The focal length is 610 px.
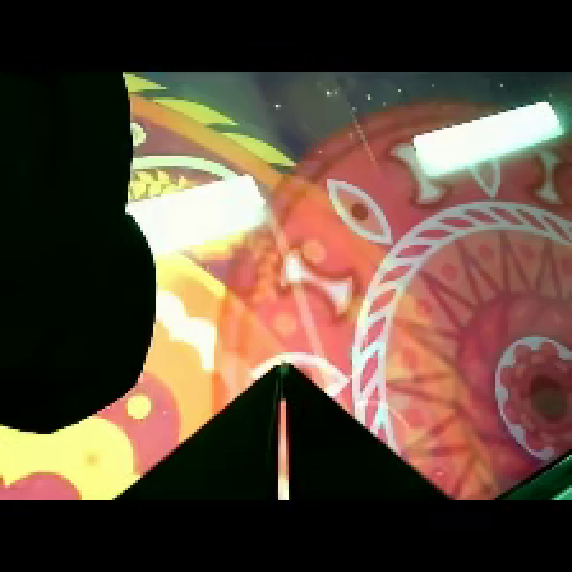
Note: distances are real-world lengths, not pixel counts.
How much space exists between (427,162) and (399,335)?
0.623 ft

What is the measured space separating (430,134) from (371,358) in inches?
10.05

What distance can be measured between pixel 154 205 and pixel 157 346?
11.7cm

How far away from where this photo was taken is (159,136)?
522mm

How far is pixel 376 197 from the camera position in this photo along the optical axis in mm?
582

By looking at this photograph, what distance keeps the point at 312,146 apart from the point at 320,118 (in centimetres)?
3.4

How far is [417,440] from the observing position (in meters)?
0.53

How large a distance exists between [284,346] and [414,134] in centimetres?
27.4

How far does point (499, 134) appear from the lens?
665 mm

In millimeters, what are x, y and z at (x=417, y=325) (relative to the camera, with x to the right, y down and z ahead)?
(136, 27, 556)

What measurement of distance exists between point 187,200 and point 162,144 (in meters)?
0.05

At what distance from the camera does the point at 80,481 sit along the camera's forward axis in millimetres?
427

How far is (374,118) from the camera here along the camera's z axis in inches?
24.07

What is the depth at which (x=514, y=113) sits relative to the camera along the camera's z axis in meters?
0.68

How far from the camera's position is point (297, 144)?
0.57 meters

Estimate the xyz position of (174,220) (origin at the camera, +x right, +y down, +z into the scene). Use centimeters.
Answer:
(-7.5, -6.2, 50.4)

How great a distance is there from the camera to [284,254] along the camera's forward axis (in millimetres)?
530

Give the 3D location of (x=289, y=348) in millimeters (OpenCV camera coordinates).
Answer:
(19, 44, 506)
